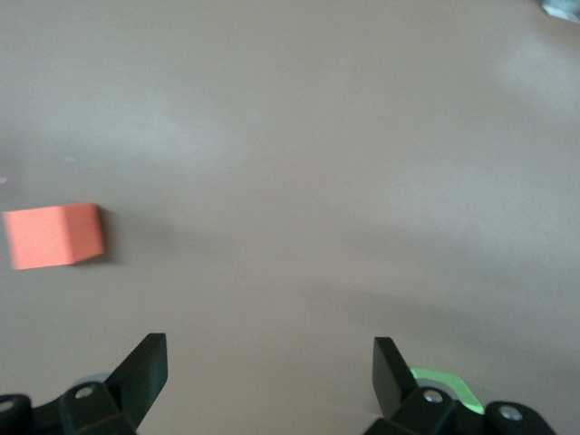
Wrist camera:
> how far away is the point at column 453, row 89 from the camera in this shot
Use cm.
39.4
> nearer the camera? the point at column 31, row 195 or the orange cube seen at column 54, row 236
orange cube seen at column 54, row 236
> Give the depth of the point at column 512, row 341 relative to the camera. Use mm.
422
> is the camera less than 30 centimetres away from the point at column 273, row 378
no
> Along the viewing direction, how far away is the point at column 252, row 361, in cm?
43.2
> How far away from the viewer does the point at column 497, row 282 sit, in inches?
16.4
